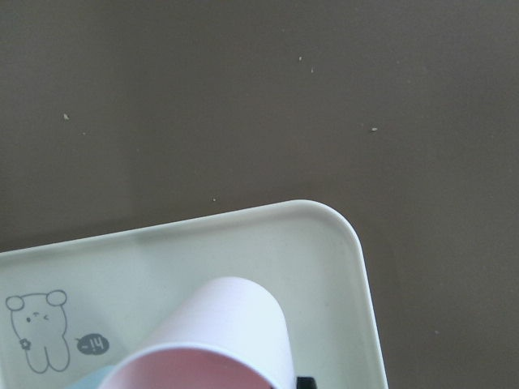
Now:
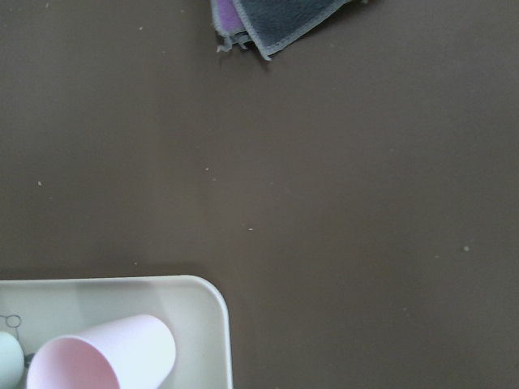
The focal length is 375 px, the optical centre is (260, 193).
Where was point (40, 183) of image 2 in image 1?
[66, 116]
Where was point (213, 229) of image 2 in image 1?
[321, 135]
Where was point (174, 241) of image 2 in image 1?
[266, 161]
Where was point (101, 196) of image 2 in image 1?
[155, 117]
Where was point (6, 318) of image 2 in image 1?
[47, 295]
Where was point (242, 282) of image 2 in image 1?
[370, 200]
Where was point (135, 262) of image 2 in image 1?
[214, 197]
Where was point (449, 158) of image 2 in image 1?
out of view
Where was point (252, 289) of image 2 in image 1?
[387, 207]
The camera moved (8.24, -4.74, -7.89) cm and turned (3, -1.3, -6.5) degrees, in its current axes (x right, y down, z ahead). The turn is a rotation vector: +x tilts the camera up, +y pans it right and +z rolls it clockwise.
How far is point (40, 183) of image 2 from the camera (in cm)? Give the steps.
Match in image 1: (66, 116)
Lens distortion: small
Without the rotation = (66, 116) rotated by (-3, 1.3, 6.5) degrees = (87, 117)
Shift in y = 117 - 183 = -66 px
Pixels from centre = 117 - 193 = -76 px
Depth = (focal length * move down - pixels from centre * move ahead) / shift = (375 * (-4.74) - (-76) * (-7.89)) / (-66) = (-1777.5 - 599.64) / (-66) = -2377.14 / (-66) = 36.0 cm
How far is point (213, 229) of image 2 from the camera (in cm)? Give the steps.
Match in image 1: (321, 135)
Lens distortion: small
Without the rotation = (321, 135) rotated by (-3, 1.3, 6.5) degrees = (334, 162)
Shift in x = 334 - 213 = 121 px
Pixels from centre = 334 - 260 = 74 px
Depth = (focal length * move right - pixels from centre * move ahead) / shift = (375 * 8.24 - 74 * (-7.89)) / 121 = (3090 - (-583.86)) / 121 = 3673.86 / 121 = 30.4 cm
